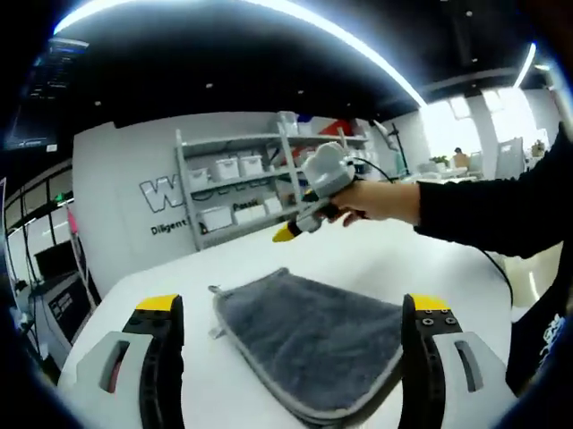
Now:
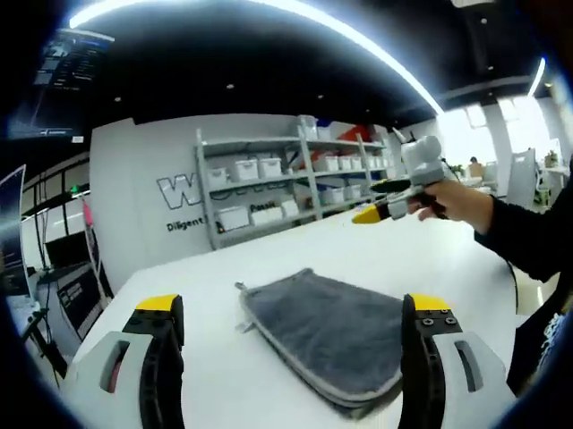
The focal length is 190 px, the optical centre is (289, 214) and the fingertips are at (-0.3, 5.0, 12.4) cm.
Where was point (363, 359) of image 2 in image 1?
[335, 370]
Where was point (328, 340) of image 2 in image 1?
[297, 347]
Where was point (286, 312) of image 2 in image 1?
[257, 316]
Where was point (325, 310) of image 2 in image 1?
[297, 314]
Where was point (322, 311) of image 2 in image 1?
[294, 315]
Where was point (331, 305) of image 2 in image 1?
[304, 308]
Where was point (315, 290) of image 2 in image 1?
[289, 291]
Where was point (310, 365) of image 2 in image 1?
[276, 376]
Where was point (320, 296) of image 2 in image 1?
[293, 298]
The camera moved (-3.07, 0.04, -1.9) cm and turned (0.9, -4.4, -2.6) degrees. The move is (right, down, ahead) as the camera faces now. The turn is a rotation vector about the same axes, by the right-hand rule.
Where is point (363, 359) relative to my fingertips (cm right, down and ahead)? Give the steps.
Same point in image 1: (335, 370)
Lens distortion: noticeable, but triangulation still works here
Without the rotation = (335, 370) rotated by (-0.9, 4.4, 2.6) degrees = (344, 381)
Shift in y = 381 - 359 = 22 px
Pixels from centre = 381 - 214 = 167 px
Depth = (focal length * move down - pixels from centre * move ahead) / shift = (190 * 0.04 - 167 * (-1.9)) / 22 = (7.6 - (-317.3)) / 22 = 324.9 / 22 = 14.8 cm
Right of the camera ~ 8.0 cm
Down from the camera ~ 15.7 cm
From the fingertips = (right, down, depth) - fingertips = (8.0, 15.7, 14.8) - (-0.3, 5.0, 12.4) = (8.3, 10.7, 2.4) cm
Between the fingers? no
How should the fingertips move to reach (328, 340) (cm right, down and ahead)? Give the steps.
Same point in image 1: (297, 347)
Lens distortion: too large to triangulate
Depth by eye ~ 18.9 cm
Right of the camera ~ 4.7 cm
Down from the camera ~ 15.2 cm
From the fingertips = (right, down, depth) - fingertips = (4.7, 15.2, 18.9) - (-0.3, 5.0, 12.4) = (5.0, 10.2, 6.5) cm
Between the fingers? no
